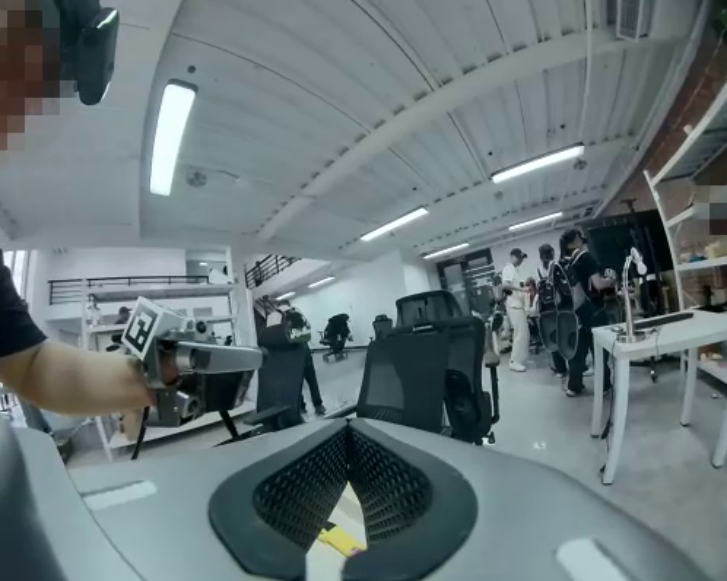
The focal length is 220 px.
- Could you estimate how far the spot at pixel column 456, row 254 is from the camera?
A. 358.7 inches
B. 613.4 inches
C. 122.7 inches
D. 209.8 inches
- D
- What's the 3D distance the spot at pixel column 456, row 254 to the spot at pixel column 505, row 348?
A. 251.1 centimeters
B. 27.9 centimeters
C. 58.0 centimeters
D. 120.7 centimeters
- A
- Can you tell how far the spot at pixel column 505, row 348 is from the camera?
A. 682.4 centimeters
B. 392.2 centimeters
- B
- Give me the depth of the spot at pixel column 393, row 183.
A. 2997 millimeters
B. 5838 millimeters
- A
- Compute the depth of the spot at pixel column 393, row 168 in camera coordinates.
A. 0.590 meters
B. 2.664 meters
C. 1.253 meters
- B
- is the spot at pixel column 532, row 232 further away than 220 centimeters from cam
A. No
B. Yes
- B
